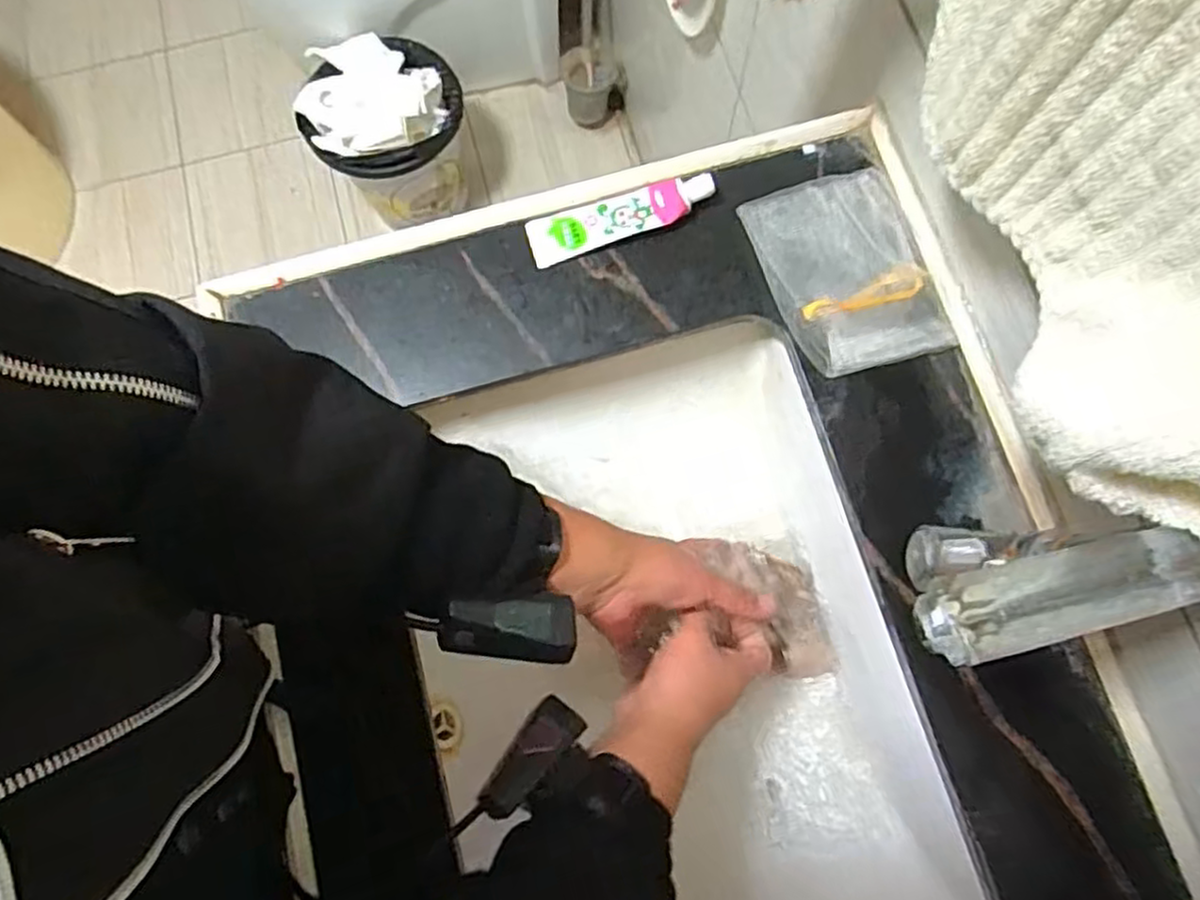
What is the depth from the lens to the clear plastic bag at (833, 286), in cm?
50.0
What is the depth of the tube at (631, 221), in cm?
51.8
